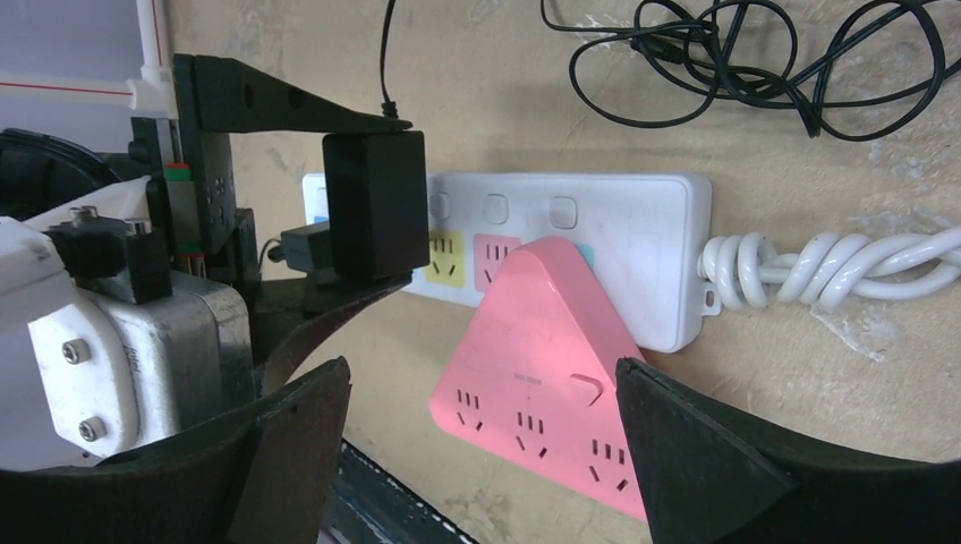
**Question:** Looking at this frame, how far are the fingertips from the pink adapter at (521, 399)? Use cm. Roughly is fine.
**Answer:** ~10 cm.

